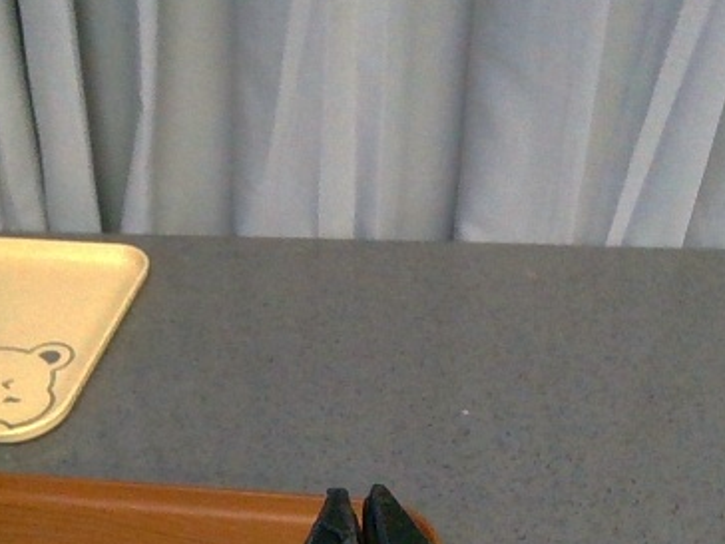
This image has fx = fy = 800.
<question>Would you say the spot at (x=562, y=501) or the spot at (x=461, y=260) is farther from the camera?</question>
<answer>the spot at (x=461, y=260)</answer>
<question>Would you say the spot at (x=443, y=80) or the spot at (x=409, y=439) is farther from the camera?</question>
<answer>the spot at (x=443, y=80)</answer>
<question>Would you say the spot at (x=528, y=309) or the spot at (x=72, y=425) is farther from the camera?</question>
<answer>the spot at (x=528, y=309)</answer>
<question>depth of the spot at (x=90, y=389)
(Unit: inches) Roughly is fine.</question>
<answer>19in</answer>
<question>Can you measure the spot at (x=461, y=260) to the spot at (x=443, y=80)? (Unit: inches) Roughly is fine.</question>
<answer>5in</answer>
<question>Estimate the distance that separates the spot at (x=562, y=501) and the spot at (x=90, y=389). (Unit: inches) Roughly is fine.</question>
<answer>11in</answer>
